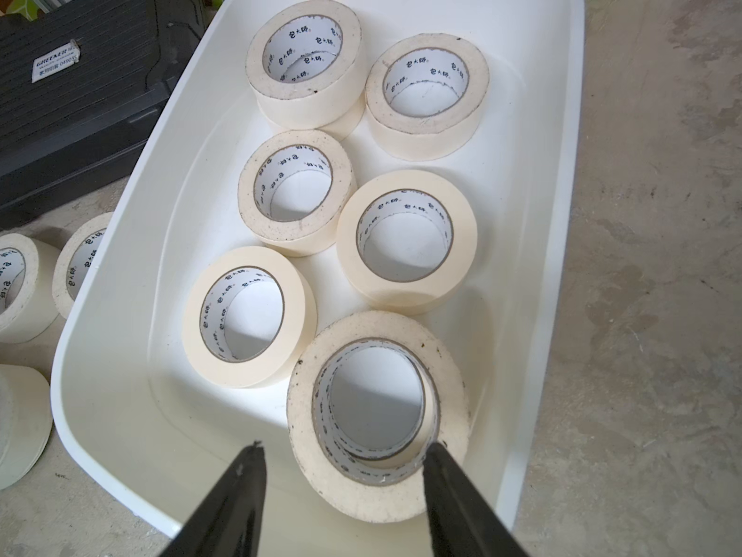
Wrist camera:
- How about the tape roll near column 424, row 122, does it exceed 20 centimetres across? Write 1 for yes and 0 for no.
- 0
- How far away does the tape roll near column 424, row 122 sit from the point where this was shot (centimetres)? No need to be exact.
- approximately 29 centimetres
